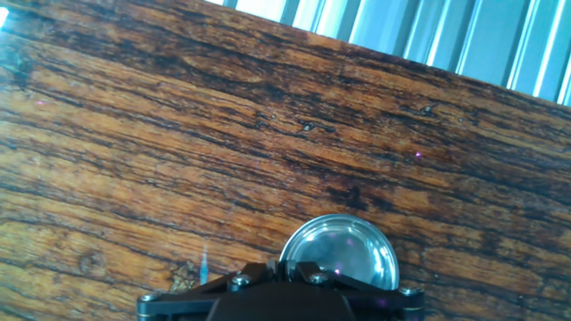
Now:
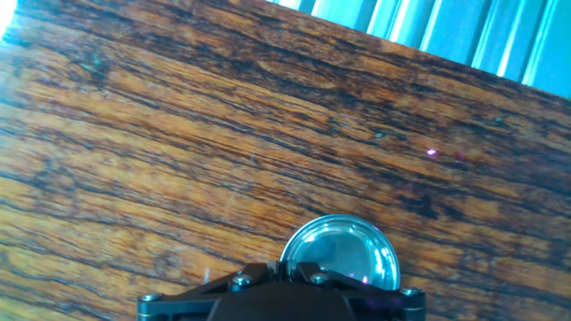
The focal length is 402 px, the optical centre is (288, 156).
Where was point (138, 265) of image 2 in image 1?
[63, 263]
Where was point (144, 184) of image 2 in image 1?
[67, 182]
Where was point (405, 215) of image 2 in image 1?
[334, 207]
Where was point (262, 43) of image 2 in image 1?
[186, 38]
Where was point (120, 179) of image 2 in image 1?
[44, 178]
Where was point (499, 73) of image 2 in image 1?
[428, 62]
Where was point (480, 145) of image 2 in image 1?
[409, 136]
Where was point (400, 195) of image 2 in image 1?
[328, 187]
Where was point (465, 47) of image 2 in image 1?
[392, 38]
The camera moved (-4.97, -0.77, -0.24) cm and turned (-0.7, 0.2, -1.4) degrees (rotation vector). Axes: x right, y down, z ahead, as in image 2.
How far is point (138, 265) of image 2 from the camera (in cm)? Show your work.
Same point in image 1: (63, 263)
Lens distortion: small
Corrected for the turn = (63, 263) rotated by (0.7, -0.2, 1.4) degrees = (59, 252)
Parallax in x = 59 - 138 = -79 px
Pixels from centre = 59 - 288 = -229 px
Depth = (focal length * move right - pixels from centre * move ahead) / parallax = (402 * (-4.97) - (-229) * (-0.24)) / (-79) = (-1997.94 - 54.96) / (-79) = -2052.9 / (-79) = 26.0 cm
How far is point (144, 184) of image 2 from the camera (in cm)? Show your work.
Same point in image 1: (67, 182)
Lens distortion: small
Corrected for the turn = (67, 182) rotated by (0.7, -0.2, 1.4) degrees = (65, 172)
Parallax in x = 65 - 144 = -79 px
Pixels from centre = 65 - 288 = -223 px
Depth = (focal length * move right - pixels from centre * move ahead) / parallax = (402 * (-4.97) - (-223) * (-0.24)) / (-79) = (-1997.94 - 53.52) / (-79) = -2051.46 / (-79) = 26.0 cm
